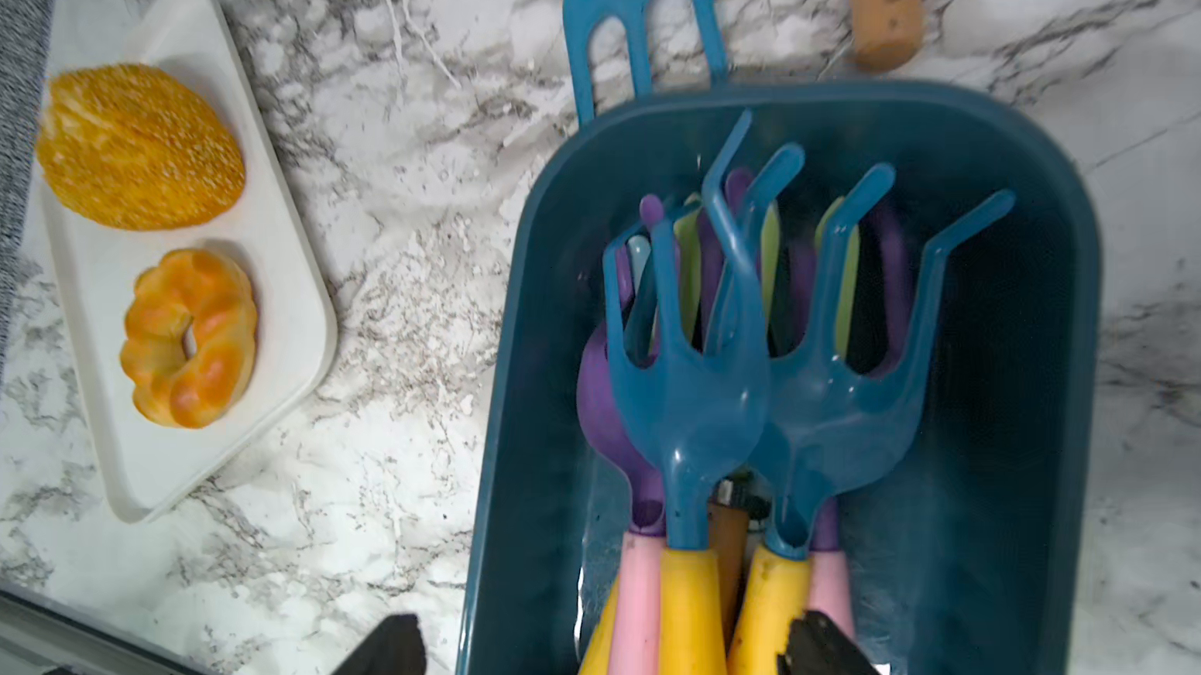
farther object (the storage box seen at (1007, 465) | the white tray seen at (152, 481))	The white tray
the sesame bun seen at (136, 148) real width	13.0 cm
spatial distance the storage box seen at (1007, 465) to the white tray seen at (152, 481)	47.5 cm
